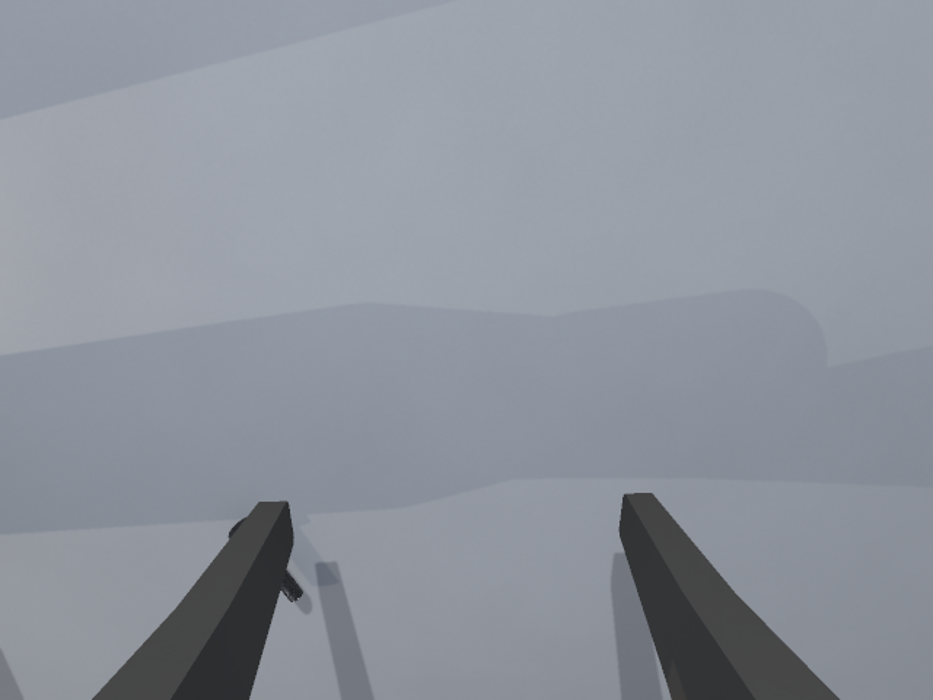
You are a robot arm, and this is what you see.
How far in front of the end effector tip, along its axis, is the spot at pixel (124, 331)? I need it in cm.
The remaining forward travel before the fingers are even with the spot at pixel (124, 331) is 1.9 cm.
To center the gripper's aim on the spot at pixel (124, 331), which vertical direction in the camera picture?
In this camera frame, the fingers aim at the spot at pixel (124, 331) once they move up.
How far into the scene is the spot at pixel (379, 391), counting from the camera? I need it in cm.
The distance between the camera and the spot at pixel (379, 391) comes out to 12.9 cm.
Where is the spot at pixel (516, 613) vertically relative to where my hand is pointing, in the wrist camera image? I need it in cm.
In the gripper frame, the vertical correction needed to align with the spot at pixel (516, 613) is 4.8 cm down.
Which way is the spot at pixel (379, 391) from the gripper, left or right?
Relative to my fingers, the spot at pixel (379, 391) is on my left.
